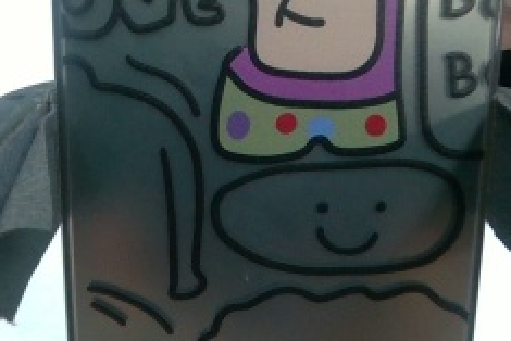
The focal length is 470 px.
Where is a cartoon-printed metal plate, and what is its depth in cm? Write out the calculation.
Pixel: (275, 35)
Edge pixels: (64, 139), (483, 139)
Span in pixels = 483 - 64 = 419 px
True span: about 7.0 cm
Depth = focal length * true span / span in pixels = 470 * 7.0 / 419 = 7.9 cm
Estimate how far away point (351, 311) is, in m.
0.082
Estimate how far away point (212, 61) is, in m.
0.073
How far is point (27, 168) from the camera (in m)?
0.075
